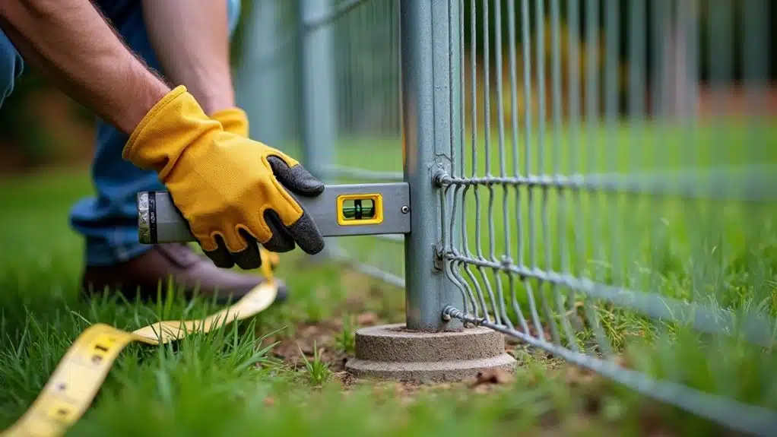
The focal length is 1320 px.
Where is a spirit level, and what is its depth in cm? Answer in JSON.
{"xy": [321, 208], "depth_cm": 140.7}
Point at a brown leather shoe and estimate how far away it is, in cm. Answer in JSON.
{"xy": [176, 270], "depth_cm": 174.5}
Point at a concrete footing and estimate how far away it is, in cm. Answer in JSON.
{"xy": [426, 355], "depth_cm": 137.4}
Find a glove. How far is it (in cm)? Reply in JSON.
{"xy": [225, 183], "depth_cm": 136.4}
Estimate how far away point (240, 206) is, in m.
1.367
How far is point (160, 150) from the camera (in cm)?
139.6
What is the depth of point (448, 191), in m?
1.419
